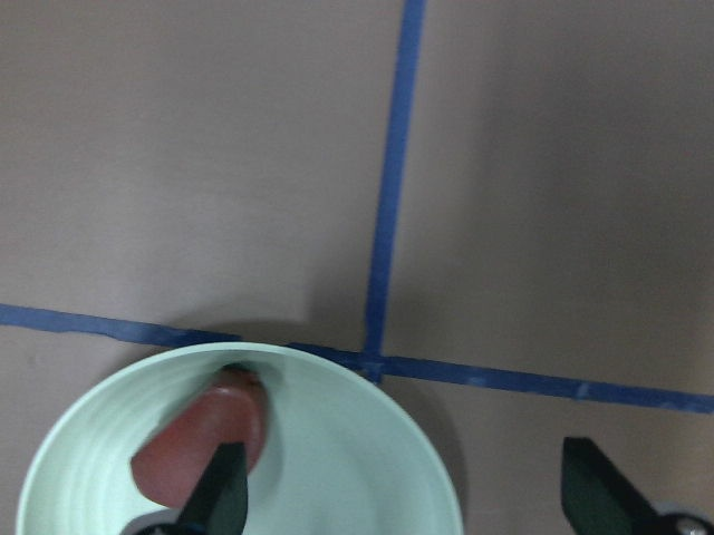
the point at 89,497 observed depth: 0.246 m
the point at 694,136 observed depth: 0.245 m
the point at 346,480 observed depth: 0.254 m
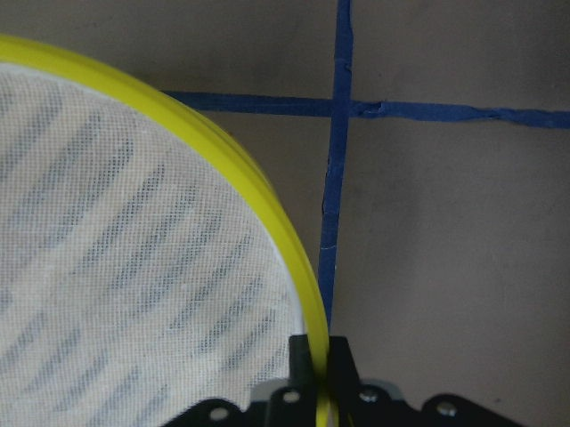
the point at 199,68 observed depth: 0.232 m
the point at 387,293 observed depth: 0.261 m
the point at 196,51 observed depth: 0.229 m
